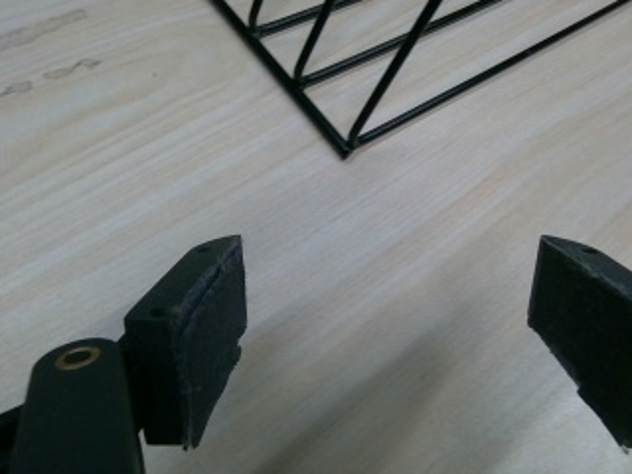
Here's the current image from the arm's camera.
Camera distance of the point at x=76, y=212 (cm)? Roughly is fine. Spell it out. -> fourteen centimetres
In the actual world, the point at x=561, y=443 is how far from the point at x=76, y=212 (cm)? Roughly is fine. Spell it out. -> sixteen centimetres
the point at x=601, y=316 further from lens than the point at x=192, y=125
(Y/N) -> N
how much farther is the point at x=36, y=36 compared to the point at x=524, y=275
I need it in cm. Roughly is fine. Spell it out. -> three centimetres
